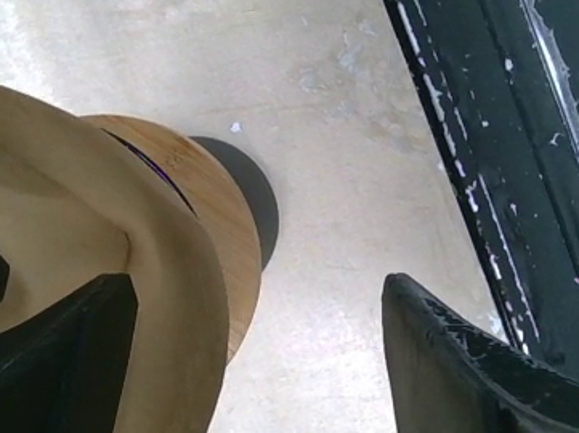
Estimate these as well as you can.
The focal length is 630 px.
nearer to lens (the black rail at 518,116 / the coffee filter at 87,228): The coffee filter
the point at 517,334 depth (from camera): 0.338 m
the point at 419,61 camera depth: 0.326 m
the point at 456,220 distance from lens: 0.336 m
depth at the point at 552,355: 0.337 m
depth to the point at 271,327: 0.347 m
